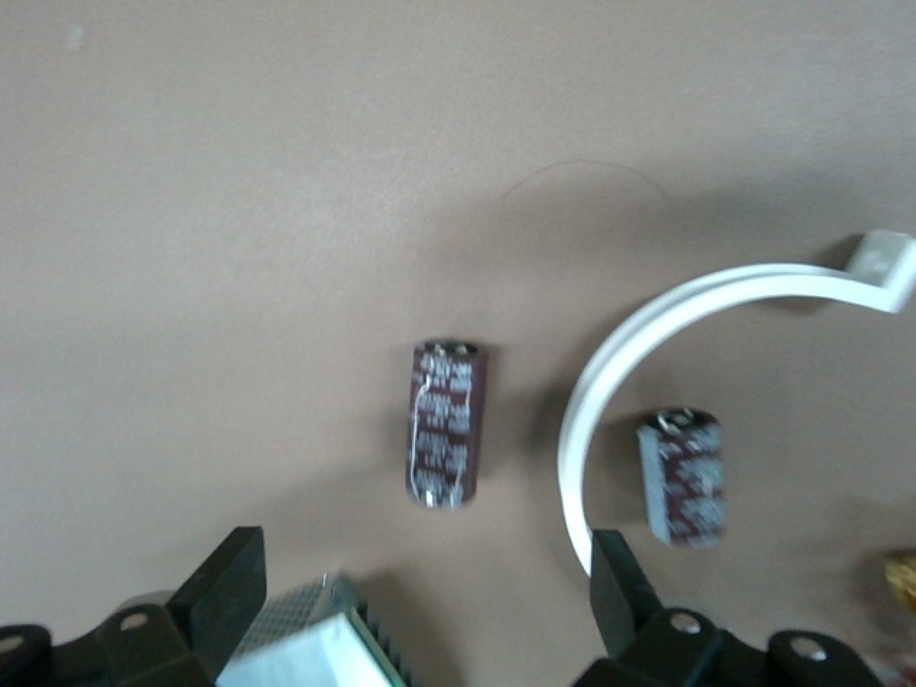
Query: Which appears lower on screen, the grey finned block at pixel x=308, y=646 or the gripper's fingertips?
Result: the grey finned block at pixel x=308, y=646
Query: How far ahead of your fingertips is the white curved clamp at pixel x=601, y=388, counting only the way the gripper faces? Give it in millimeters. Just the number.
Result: 46
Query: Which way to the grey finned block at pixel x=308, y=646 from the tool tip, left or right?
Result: left
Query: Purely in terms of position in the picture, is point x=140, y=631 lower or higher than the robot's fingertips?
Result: lower
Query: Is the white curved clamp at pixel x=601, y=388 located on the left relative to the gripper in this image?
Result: no
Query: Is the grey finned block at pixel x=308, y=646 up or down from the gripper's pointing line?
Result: down
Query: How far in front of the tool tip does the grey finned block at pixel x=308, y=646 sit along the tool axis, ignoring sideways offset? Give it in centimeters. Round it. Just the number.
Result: 6
